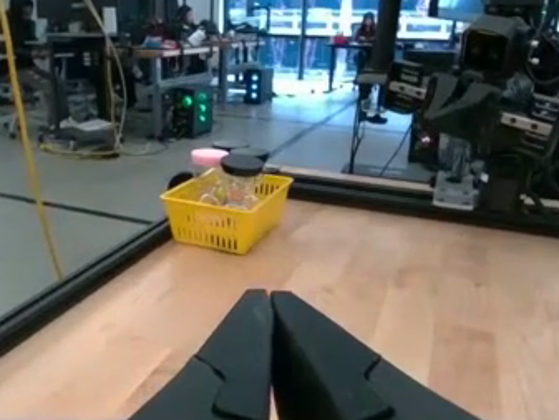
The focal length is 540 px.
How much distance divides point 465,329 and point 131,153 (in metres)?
4.22

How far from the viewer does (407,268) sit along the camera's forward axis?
59.3 centimetres

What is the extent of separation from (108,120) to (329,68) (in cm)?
228.7

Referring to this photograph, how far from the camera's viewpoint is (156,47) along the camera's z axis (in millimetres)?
4666

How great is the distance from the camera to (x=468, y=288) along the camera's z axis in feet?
1.83

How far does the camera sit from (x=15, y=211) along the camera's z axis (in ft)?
9.80

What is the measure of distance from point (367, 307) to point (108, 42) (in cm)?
434.5

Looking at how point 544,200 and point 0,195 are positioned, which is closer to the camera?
point 544,200

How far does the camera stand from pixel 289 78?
5.70 m

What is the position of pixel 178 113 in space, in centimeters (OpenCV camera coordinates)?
(-92.6, -87.1, 480.1)

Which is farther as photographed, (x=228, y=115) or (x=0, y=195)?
(x=228, y=115)

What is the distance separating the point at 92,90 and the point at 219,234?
177.04 inches

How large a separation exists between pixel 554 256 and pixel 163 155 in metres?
4.01

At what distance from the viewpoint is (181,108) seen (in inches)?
188.27

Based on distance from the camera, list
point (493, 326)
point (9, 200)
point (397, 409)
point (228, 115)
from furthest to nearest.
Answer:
point (228, 115)
point (9, 200)
point (493, 326)
point (397, 409)

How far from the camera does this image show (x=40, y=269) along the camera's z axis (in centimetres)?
231.1

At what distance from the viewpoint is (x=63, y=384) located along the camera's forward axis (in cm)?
36.3

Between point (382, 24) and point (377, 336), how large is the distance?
2.725 ft

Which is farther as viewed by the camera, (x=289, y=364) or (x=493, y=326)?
(x=493, y=326)

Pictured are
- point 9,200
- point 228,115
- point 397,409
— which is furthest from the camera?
point 228,115

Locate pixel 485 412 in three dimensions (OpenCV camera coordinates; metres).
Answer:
(0.137, 0.137, 0.378)

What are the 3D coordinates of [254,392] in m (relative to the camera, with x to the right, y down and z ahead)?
(-0.003, 0.022, 0.065)

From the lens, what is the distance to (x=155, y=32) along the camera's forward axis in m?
4.78
